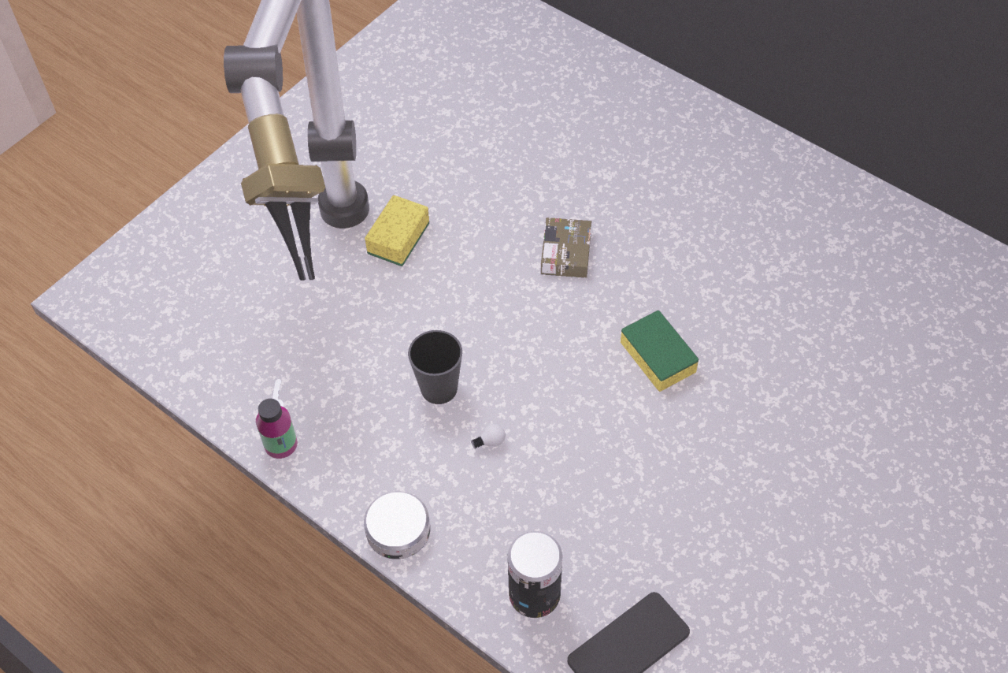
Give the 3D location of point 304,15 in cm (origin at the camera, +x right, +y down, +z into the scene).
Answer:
(-26.3, -42.3, 170.0)

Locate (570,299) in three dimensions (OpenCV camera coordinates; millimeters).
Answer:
(98, -55, 1906)

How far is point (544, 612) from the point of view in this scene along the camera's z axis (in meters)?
1.617

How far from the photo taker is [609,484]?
1.734 meters

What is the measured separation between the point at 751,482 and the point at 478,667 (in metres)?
0.823

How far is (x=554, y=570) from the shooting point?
1.536 metres

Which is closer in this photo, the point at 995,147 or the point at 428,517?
the point at 428,517

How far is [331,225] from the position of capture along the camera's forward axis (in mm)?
1983

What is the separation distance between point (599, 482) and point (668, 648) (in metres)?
0.247

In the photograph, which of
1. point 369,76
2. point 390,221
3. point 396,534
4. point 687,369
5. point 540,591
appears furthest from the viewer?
point 369,76

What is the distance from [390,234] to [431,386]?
0.289 metres

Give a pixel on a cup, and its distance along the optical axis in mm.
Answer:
(436, 359), 1809 mm

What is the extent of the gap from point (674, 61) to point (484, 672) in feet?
3.698

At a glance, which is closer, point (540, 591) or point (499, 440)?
point (540, 591)

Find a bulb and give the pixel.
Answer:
[490, 436]

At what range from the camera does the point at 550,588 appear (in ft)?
5.125

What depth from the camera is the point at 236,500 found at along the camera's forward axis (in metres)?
2.536

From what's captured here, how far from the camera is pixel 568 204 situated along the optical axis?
2.007 metres

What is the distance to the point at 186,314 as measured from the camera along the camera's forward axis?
1901 millimetres
